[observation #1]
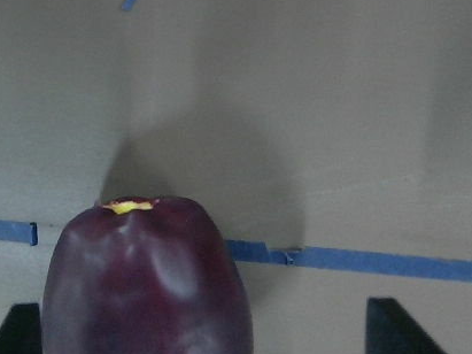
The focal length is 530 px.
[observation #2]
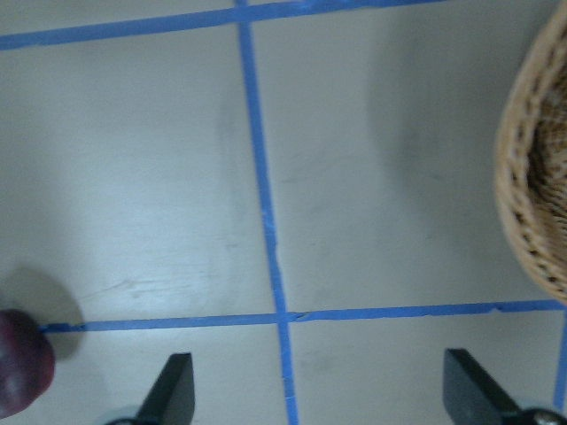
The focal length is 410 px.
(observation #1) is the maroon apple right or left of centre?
left
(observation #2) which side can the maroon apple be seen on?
left
